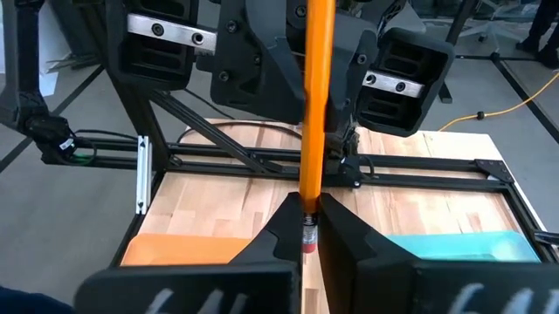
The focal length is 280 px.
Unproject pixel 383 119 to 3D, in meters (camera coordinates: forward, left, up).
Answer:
(0.193, -0.067, 0.026)

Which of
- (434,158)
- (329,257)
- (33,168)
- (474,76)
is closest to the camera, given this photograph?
(329,257)

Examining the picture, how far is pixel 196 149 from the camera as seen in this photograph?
65.1cm

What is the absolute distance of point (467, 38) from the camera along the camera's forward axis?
2.982 meters

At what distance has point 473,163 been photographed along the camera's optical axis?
62.8 centimetres

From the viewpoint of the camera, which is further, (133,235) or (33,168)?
(33,168)

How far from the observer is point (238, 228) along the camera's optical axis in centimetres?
53.5

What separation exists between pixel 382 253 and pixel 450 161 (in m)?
0.672

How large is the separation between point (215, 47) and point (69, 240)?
5.741ft

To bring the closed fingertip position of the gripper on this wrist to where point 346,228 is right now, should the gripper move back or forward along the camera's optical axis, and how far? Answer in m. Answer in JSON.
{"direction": "back", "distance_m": 0.034}

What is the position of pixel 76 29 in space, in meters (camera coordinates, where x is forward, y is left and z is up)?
(2.395, 1.790, 1.100)

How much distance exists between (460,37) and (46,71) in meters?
4.090

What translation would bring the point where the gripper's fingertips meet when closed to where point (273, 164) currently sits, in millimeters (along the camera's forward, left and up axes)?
(494, 35, 4)

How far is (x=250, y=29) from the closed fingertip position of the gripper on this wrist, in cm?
8.6

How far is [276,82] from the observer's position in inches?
5.30

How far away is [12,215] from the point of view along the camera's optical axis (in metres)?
1.544

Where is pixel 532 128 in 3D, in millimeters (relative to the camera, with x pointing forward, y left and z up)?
(2021, -1783, 209)

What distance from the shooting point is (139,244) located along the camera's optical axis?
45.6cm

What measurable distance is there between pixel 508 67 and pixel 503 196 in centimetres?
275.5

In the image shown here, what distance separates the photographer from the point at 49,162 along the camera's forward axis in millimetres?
637

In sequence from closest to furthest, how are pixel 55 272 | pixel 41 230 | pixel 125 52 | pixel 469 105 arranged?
pixel 125 52 < pixel 55 272 < pixel 41 230 < pixel 469 105

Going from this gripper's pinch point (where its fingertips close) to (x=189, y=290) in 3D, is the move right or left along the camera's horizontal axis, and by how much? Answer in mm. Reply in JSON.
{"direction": "left", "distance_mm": 22}

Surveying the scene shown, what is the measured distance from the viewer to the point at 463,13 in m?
2.093

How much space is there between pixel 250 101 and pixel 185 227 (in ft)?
1.485

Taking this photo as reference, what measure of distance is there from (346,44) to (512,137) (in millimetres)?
2383

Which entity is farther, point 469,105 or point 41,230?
point 469,105

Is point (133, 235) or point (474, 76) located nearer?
point (133, 235)
